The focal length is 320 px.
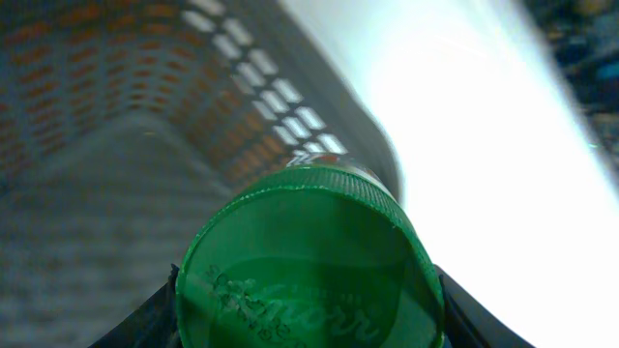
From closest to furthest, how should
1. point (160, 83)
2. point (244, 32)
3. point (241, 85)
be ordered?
point (244, 32) → point (241, 85) → point (160, 83)

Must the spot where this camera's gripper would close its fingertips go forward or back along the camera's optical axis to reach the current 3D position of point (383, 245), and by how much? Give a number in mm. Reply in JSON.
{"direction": "back", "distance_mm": 17}

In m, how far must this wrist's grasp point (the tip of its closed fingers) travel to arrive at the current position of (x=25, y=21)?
0.240

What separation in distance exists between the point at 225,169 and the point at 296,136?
0.145 m

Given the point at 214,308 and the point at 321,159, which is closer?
the point at 214,308

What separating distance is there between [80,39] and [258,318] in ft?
0.864

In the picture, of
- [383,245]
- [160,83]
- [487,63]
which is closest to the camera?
[383,245]

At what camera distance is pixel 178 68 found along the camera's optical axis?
1.127 feet

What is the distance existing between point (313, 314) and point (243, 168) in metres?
0.352

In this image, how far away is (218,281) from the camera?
8.1 centimetres

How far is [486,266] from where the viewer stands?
529 millimetres

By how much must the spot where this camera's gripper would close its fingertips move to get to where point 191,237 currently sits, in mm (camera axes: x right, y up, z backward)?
(-157, -49, -319)

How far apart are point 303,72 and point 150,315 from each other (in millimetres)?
259

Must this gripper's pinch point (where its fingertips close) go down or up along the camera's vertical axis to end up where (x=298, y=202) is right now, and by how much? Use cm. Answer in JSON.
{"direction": "up", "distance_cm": 2.7}

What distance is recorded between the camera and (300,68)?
293 mm

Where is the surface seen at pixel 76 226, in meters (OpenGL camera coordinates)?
(-0.261, -0.058, -0.347)

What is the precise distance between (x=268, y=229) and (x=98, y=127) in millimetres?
385

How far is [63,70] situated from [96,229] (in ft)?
0.621

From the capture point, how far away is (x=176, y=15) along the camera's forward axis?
11.12 inches

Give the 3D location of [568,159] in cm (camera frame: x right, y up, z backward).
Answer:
(41.1, 2.5, -49.6)

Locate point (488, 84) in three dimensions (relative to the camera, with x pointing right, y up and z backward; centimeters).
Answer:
(26.3, 13.3, -45.9)

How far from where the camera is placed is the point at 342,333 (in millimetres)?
79

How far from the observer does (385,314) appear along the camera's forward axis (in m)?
0.079

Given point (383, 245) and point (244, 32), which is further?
point (244, 32)

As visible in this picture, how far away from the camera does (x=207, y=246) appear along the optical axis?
8.1cm

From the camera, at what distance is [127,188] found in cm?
38.7

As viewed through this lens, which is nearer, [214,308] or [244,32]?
[214,308]
